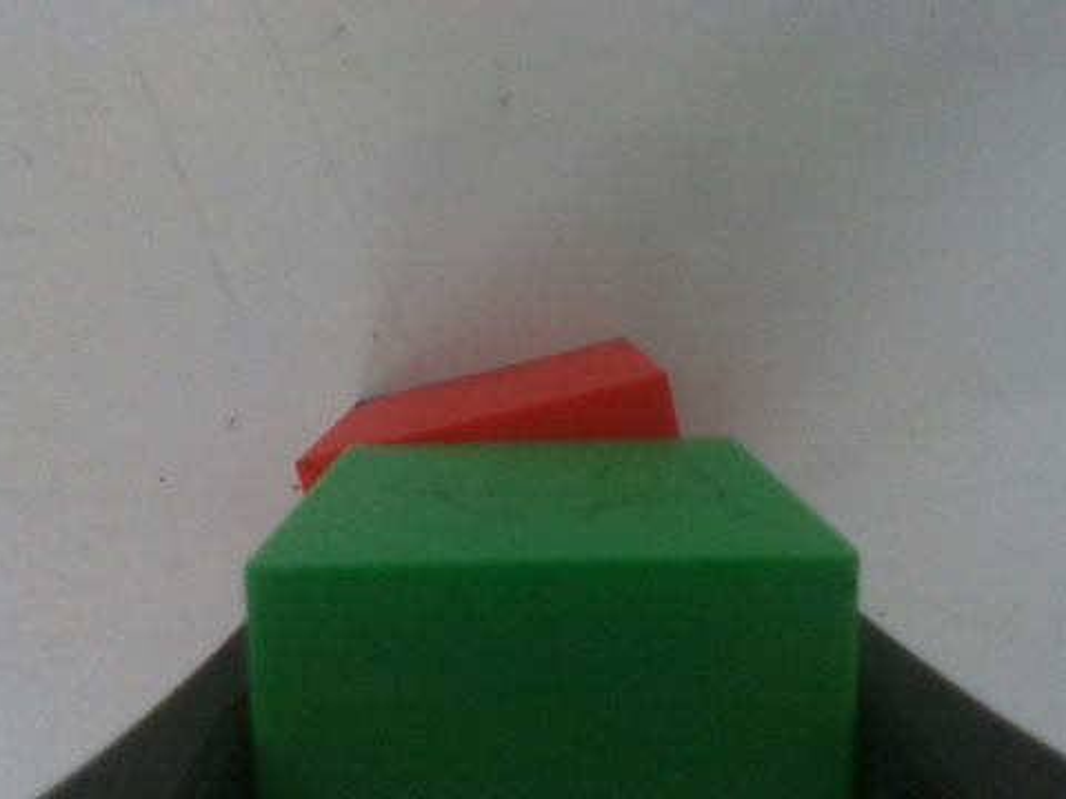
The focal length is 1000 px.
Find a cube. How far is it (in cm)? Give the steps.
Location: (551, 613)
Edges: (249, 619), (856, 619)
Size in pixels = 856 − 249 = 607 px
Actual size ≈ 5.6 cm
Distance from the camera = focal length × actual size ÷ size in pixels = 1000 × 5.6 ÷ 607 = 9.2 cm
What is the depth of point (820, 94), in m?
0.164
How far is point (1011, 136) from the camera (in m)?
0.165
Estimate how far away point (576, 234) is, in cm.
16.8
